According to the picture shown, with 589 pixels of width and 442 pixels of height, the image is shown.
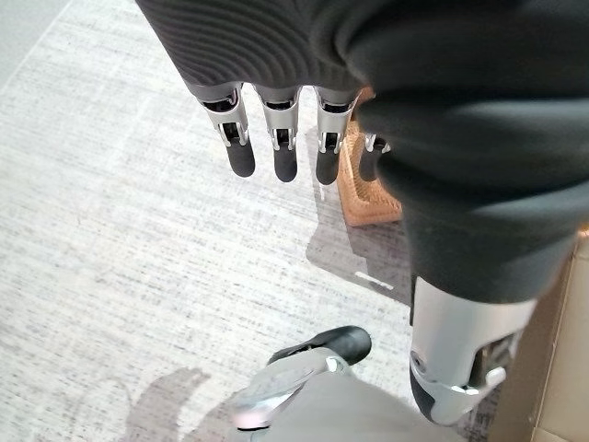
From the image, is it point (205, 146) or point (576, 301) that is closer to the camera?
point (576, 301)

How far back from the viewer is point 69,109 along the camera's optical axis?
66.1cm

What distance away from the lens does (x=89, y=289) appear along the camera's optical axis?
1.820 feet

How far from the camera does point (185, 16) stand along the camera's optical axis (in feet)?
0.204

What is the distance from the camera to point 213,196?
23.69 inches

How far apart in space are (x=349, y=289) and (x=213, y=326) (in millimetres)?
265

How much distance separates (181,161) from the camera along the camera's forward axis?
2.051 ft

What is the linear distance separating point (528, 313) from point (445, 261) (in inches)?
0.94

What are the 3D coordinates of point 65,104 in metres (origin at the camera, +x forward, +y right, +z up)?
(0.665, -0.550, 0.310)

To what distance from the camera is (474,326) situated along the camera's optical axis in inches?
2.55

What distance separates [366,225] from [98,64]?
0.750 meters

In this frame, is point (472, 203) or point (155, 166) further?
point (155, 166)

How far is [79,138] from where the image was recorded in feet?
2.103

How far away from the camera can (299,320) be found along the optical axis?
20.86 inches

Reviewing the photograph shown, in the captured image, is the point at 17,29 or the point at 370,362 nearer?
the point at 370,362

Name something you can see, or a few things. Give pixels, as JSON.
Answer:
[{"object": "basket", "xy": [368, 193]}]

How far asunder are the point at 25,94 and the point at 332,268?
837 mm

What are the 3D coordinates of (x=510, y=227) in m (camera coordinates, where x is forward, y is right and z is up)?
(0.051, 0.038, 0.002)
